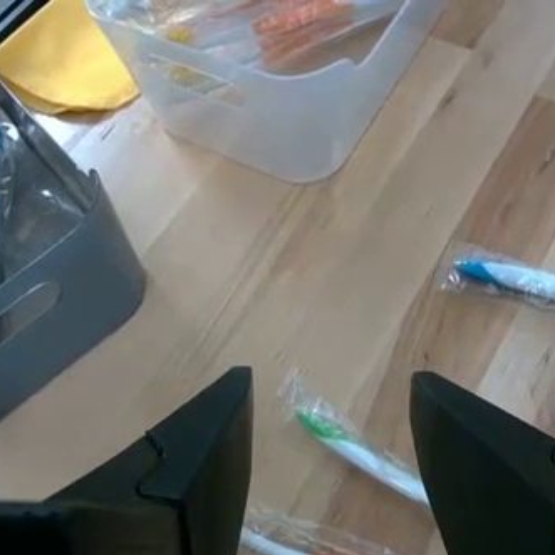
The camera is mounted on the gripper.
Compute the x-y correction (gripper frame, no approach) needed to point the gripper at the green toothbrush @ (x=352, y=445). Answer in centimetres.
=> To line the gripper up with the green toothbrush @ (x=352, y=445) in its own frame, it should move 2.0 centimetres right and 7.9 centimetres down.
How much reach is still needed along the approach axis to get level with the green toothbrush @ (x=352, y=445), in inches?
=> Along the tool axis, the green toothbrush @ (x=352, y=445) sits beyond the tool tip by 4.0 inches.
